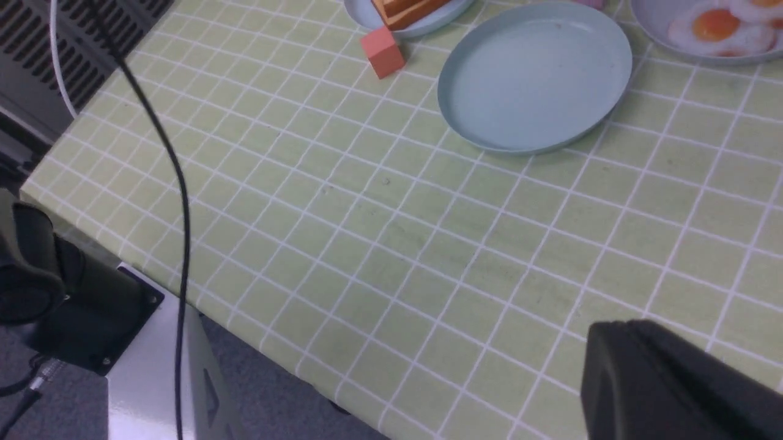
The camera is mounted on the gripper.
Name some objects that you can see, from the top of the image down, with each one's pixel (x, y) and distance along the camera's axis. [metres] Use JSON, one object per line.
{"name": "fried egg", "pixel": [709, 28], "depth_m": 0.508}
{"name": "red block", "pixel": [380, 46], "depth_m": 0.610}
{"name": "light blue plate", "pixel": [534, 78], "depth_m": 0.559}

